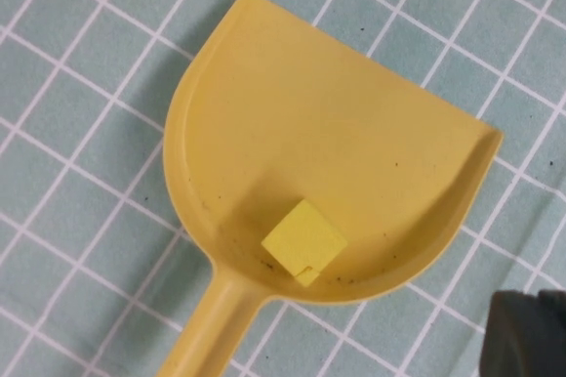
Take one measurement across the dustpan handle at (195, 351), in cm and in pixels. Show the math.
Real size ~ 2.9 cm
Endpoints: (178, 341), (225, 369)
Size in the image = sqrt((225 - 178)**2 + (369 - 341)**2) = 55 px
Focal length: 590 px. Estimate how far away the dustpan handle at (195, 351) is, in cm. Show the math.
Distance = focal length * real size / size in the image = 590 * 2.9 / 55 = 31.1 cm
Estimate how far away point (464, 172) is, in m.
0.37
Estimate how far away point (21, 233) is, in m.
0.36
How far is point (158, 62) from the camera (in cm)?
37.7
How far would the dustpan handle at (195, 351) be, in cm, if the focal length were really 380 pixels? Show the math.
Distance = focal length * real size / size in the image = 380 * 2.9 / 55 = 20.0 cm
